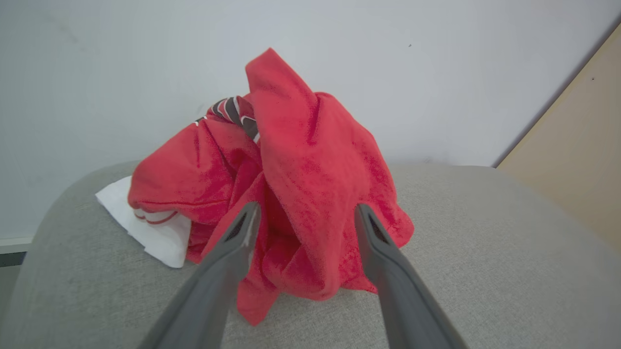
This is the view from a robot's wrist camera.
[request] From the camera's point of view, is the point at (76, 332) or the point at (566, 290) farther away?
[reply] point at (566, 290)
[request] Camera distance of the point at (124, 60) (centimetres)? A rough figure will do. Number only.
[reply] 31
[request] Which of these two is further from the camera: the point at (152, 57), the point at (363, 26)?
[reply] point at (363, 26)
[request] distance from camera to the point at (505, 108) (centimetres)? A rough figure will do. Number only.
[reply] 71
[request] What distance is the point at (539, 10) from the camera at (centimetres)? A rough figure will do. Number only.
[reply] 52
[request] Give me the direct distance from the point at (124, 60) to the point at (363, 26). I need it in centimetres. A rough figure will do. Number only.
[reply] 36
